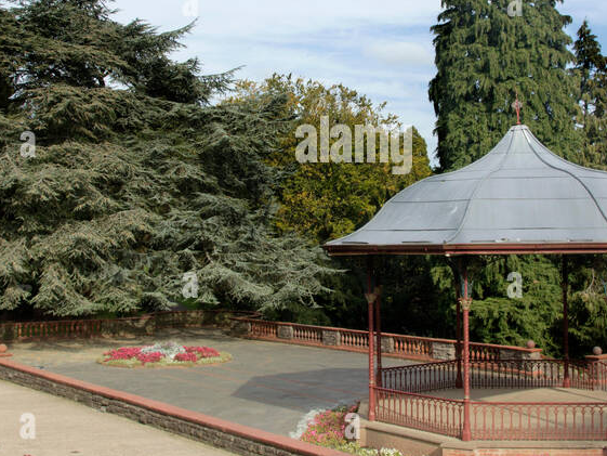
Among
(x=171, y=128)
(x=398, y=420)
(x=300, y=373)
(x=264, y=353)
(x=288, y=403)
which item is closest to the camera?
(x=398, y=420)

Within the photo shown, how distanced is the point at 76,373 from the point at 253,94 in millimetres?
19652

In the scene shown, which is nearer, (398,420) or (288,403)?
(398,420)

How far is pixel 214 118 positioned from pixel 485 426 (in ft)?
81.7

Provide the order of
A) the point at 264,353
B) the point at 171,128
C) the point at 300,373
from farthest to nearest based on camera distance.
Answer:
the point at 171,128 > the point at 264,353 > the point at 300,373

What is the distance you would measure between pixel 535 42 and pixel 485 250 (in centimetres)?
2018

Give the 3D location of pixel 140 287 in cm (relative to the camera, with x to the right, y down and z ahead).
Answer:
(-657, 238, 3323)

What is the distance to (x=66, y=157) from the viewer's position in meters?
32.9

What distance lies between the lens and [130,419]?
19.3 metres

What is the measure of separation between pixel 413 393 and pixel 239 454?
3.60 metres

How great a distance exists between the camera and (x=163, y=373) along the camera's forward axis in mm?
26084

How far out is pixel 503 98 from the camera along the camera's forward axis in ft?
104

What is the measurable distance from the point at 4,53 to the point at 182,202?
380 inches

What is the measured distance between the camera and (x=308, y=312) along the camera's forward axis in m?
38.2

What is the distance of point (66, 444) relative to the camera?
1692 cm

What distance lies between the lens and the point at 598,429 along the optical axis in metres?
14.8

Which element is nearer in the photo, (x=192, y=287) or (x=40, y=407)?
(x=40, y=407)

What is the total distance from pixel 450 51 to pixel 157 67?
13.6 m

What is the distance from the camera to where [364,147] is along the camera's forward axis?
40.8 meters

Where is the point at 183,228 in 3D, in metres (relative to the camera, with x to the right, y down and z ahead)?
(-5.12, -0.03, 35.08)

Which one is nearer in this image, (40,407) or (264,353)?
(40,407)

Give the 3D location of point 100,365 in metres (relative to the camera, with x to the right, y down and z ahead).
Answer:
(-6.82, 4.61, 27.87)

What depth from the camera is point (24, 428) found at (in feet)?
60.0
